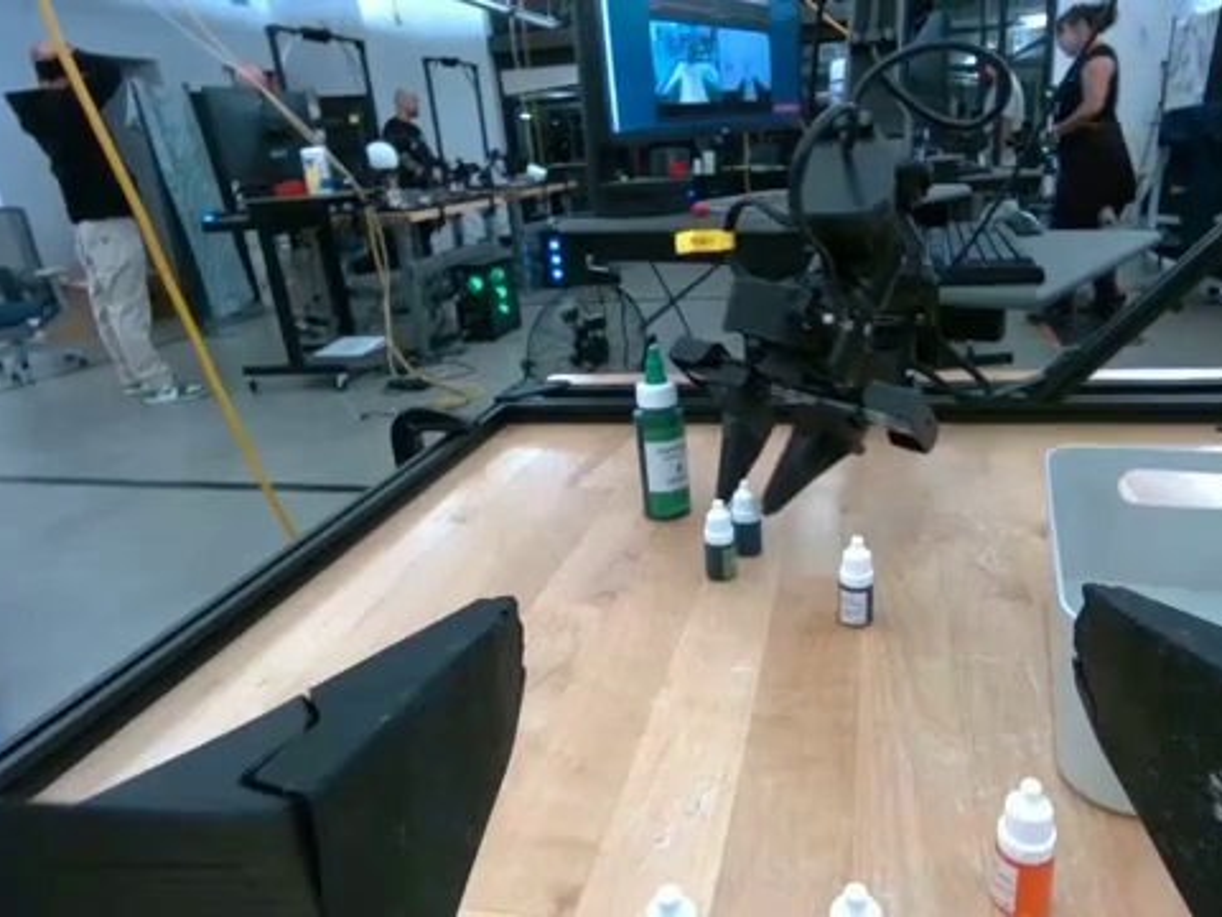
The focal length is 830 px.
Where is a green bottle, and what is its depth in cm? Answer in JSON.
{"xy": [663, 429], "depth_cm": 55.4}
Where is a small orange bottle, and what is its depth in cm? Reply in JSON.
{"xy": [1024, 854], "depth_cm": 26.0}
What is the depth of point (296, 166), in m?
3.769
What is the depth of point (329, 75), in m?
4.598
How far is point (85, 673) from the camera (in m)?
1.941
